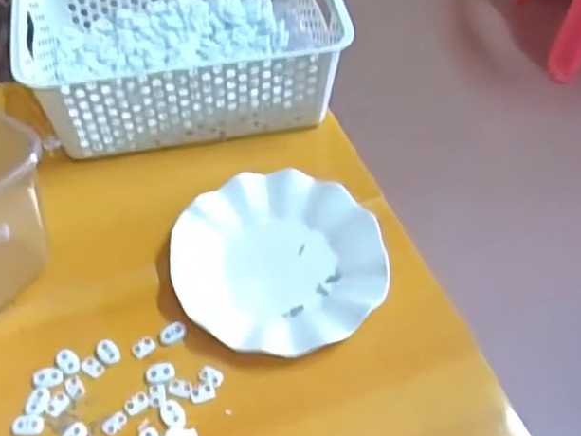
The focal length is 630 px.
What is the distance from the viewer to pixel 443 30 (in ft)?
6.268

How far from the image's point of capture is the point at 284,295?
1.796 ft

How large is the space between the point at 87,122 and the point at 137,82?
66mm

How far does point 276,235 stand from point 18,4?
1.094 ft

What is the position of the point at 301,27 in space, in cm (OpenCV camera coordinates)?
(1.3, -21.3, 70.6)

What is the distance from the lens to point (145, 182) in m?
0.660

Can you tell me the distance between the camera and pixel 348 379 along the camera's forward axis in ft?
1.650

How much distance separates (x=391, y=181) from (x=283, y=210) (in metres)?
1.684

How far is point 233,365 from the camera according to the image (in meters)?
0.507

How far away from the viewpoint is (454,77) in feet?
6.350

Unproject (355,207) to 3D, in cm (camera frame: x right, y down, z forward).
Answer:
(6.0, -1.0, 58.1)

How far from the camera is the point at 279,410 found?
49.5cm

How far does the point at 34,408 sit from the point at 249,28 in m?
0.443

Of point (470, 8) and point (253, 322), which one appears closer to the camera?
point (253, 322)

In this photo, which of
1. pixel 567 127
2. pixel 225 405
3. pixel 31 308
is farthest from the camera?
pixel 567 127

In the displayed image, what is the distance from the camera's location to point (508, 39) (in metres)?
1.751

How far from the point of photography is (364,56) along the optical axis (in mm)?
2099

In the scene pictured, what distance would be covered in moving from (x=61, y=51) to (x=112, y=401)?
393 millimetres

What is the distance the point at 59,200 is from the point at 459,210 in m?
1.680

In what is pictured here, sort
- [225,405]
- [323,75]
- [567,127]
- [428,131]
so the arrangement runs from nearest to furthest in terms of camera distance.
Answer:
[225,405] → [323,75] → [567,127] → [428,131]

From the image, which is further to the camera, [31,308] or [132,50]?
[132,50]

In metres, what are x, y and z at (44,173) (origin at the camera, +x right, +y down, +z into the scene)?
(-0.248, -0.044, 0.634)
